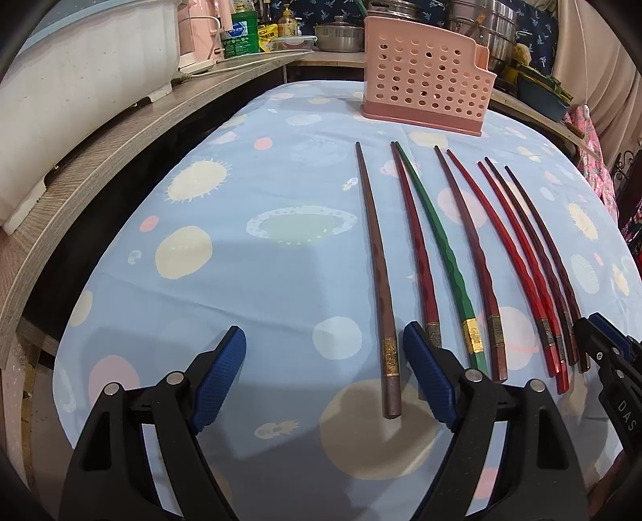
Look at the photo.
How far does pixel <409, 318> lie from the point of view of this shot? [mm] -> 124 millimeters
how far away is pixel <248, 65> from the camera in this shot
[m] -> 0.327 meters
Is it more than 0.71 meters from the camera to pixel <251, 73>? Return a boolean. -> False
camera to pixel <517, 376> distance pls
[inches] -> 3.8 inches
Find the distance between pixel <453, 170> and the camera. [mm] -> 210 millimeters
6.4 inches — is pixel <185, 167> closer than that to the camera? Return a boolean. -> False
